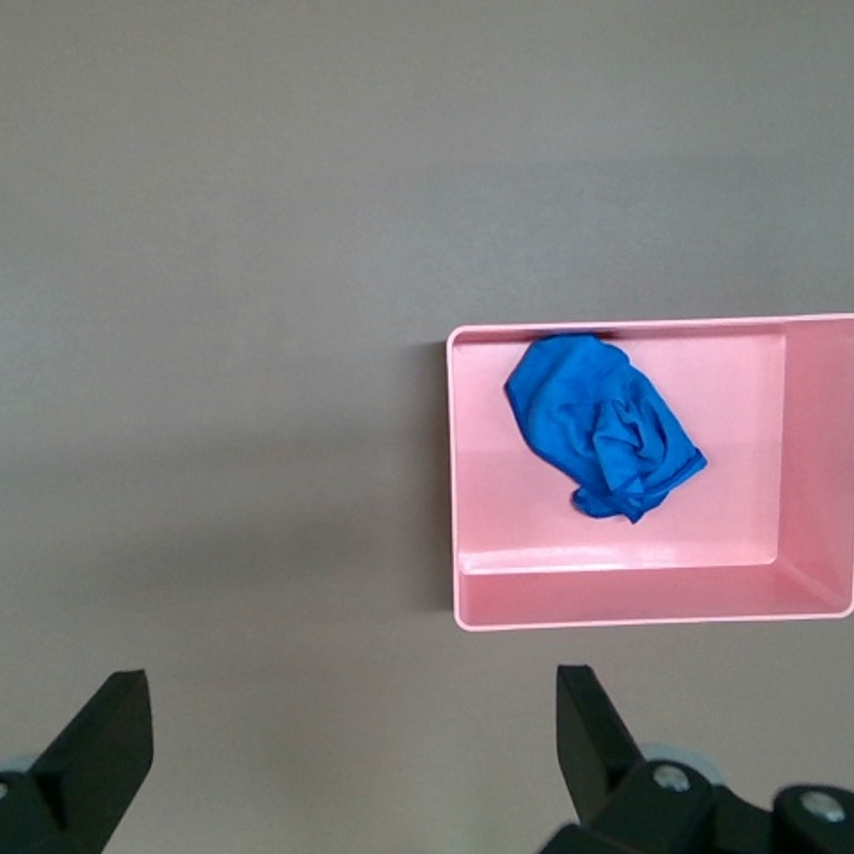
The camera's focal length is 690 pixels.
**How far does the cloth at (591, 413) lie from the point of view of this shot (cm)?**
That's 58.9 cm.

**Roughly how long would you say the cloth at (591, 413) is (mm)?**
Looks like 179 mm.

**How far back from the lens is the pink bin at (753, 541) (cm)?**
That's 63.6 cm.

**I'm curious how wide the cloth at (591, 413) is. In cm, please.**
Around 11.1 cm across.

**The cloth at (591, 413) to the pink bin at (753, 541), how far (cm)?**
Best guess: 20.7 cm.

